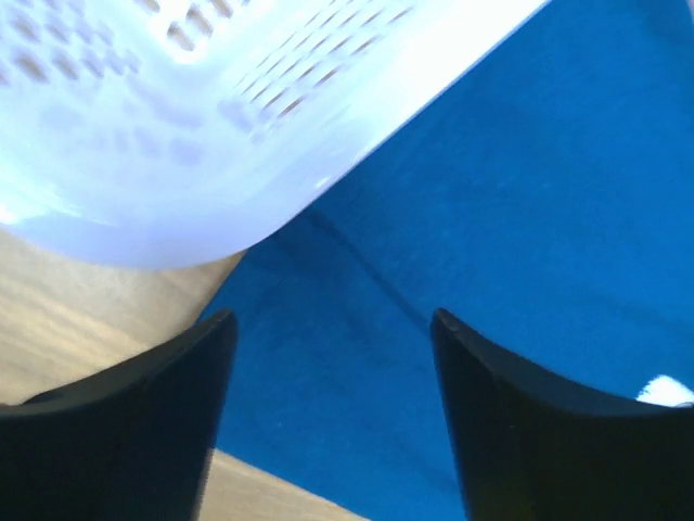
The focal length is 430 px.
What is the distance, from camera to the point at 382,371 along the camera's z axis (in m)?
0.227

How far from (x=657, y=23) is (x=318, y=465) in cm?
29.0

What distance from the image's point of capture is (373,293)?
21.2 centimetres

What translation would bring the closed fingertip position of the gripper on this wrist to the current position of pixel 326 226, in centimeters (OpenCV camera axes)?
(-0.4, -3.7, 4.7)

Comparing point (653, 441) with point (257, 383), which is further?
point (257, 383)

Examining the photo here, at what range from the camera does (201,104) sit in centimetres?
16.4

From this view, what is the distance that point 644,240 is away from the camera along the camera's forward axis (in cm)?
25.2

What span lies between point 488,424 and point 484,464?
0.034 feet

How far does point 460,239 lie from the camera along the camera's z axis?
217 millimetres

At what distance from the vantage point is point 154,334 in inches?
7.40

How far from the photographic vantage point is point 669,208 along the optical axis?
250 millimetres

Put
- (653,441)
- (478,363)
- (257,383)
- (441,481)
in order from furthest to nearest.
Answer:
(441,481), (257,383), (478,363), (653,441)

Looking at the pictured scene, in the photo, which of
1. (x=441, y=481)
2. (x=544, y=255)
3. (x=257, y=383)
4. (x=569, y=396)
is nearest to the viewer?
(x=569, y=396)

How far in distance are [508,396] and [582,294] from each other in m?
0.203

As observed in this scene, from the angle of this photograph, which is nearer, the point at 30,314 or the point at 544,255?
the point at 30,314

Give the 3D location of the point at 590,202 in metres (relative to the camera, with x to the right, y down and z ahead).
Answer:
(0.133, -0.035, 0.233)

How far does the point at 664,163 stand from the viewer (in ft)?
0.785

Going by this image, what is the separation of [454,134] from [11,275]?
0.650 feet

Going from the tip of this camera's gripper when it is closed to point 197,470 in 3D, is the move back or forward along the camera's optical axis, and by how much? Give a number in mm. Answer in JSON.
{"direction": "back", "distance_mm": 36}

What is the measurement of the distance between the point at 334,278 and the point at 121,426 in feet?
0.440

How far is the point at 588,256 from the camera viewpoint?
0.243m

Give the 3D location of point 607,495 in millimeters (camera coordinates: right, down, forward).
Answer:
(33, 30, 54)

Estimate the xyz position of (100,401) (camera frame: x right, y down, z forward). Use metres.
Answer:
(-0.043, 0.023, 0.072)

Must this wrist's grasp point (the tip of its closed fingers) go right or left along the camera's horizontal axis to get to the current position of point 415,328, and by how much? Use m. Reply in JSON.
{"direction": "right", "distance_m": 0.041}

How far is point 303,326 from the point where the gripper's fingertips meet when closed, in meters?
0.061

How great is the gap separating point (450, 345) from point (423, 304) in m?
0.098

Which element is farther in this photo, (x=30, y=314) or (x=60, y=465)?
(x=30, y=314)
